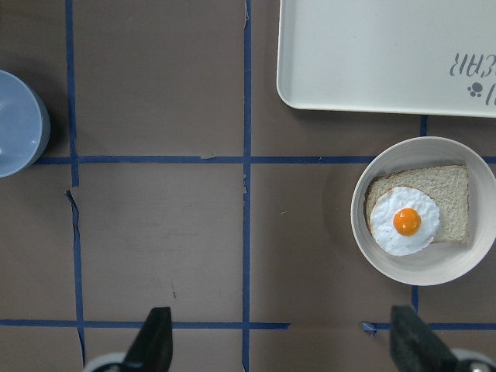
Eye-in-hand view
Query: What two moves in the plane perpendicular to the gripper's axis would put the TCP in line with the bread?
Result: 24.7 cm to the right, 2.8 cm up
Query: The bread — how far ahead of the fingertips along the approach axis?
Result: About 32.0 cm
